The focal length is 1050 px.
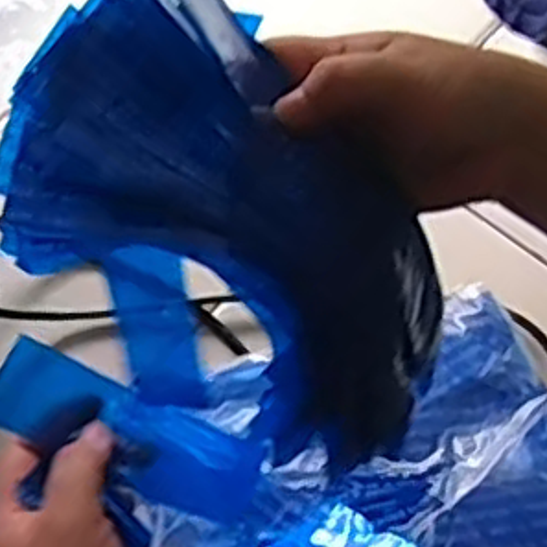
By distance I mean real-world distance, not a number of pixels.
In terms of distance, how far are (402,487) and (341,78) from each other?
23.2 cm

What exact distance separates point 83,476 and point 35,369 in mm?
55

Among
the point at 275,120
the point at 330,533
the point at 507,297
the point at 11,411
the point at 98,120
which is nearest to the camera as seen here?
the point at 98,120

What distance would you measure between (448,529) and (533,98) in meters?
0.23

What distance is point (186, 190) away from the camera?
0.35m

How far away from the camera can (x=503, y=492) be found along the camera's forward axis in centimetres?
52.7

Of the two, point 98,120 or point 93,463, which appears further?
point 93,463

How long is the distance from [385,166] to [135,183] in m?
0.11

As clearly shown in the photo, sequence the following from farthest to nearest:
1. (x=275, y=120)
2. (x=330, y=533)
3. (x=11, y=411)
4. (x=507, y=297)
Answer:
1. (x=507, y=297)
2. (x=330, y=533)
3. (x=11, y=411)
4. (x=275, y=120)

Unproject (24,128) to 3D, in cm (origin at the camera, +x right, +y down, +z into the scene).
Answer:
(-8.4, -4.9, 35.7)

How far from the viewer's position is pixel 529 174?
41.0cm

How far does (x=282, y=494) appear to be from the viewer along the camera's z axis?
53.2 cm

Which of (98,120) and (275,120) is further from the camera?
(275,120)

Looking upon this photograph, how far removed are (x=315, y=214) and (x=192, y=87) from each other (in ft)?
0.21

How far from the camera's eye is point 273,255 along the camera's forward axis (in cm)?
35.9

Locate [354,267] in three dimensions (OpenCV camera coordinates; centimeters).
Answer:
(3.1, -0.2, 39.7)

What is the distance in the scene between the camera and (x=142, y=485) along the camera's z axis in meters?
0.45

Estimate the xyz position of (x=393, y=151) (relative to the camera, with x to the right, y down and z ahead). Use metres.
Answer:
(0.047, -0.048, 0.413)

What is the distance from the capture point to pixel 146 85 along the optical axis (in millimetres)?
359

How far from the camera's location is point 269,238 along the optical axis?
1.181ft

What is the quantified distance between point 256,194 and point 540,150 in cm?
11.8

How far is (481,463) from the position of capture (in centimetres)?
53.2

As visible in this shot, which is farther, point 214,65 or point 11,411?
point 11,411
